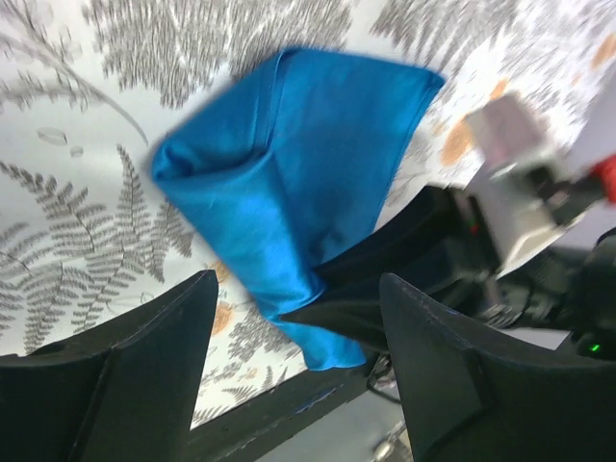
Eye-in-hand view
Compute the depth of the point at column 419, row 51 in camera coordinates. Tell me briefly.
Maybe 23.3 cm.

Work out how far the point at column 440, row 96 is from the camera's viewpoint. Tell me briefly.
I'd say 27.4 cm.

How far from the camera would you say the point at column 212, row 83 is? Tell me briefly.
Somewhere near 16.0 cm.

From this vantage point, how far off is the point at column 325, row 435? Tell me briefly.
Depth: 53.9 cm.

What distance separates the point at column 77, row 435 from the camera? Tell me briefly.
The depth is 6.2 cm.

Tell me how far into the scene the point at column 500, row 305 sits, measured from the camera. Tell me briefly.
Its depth is about 17.9 cm.

